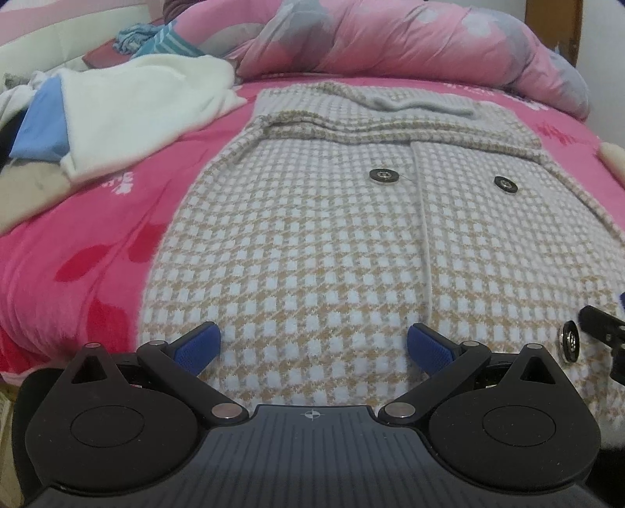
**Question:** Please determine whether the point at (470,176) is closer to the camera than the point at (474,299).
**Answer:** nope

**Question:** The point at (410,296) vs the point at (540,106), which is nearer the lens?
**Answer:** the point at (410,296)

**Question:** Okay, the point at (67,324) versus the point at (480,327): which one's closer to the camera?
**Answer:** the point at (480,327)

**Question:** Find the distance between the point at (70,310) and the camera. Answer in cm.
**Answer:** 16.0 centimeters

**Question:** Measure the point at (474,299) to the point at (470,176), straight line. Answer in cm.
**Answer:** 14.6 centimeters

